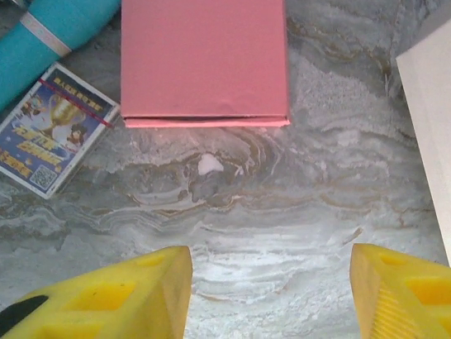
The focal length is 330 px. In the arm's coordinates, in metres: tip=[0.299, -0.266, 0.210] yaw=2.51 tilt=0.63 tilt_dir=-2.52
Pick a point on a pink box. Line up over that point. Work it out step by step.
Pink box: pixel (205, 29)
Where the gripper would land: (220, 213)
Error right in the picture ≈ -0.017 m
Error up in the picture ≈ 0.149 m
Picture right, in the arm's axes = (cos(yaw), sin(yaw)) = (cos(2.51), sin(2.51)) = (-0.807, 0.590)
Picture up, in the arm's axes = (-sin(yaw), cos(yaw)) = (-0.590, -0.807)
Move = error right × picture right + error up × picture up = -0.017 × (-0.807, 0.590) + 0.149 × (-0.590, -0.807) = (-0.074, -0.130) m
New position = tip + move = (0.299, -0.266) + (-0.074, -0.130) = (0.225, -0.396) m
Length of the move = √((-0.074)² + (-0.130)²) = 0.150 m
Lined up before moving (within 0.02 m)? 0.150 ≥ 0.02, so no
